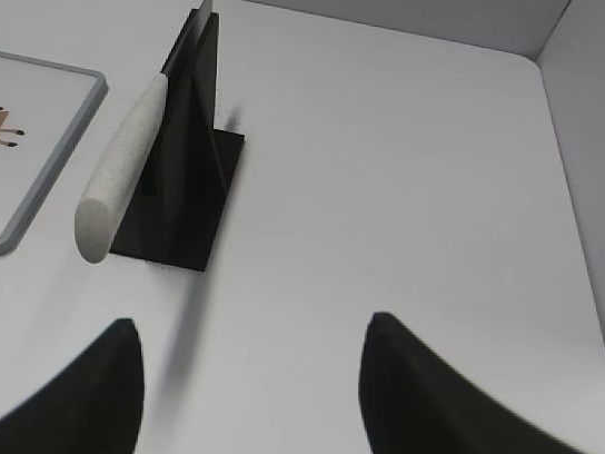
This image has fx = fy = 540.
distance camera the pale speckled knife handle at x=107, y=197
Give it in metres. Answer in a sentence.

The pale speckled knife handle at x=107, y=197 has a depth from the camera of 0.262 m.

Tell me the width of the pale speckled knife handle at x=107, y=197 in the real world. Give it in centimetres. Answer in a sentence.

Edge to edge, the pale speckled knife handle at x=107, y=197 spans 2.1 cm.

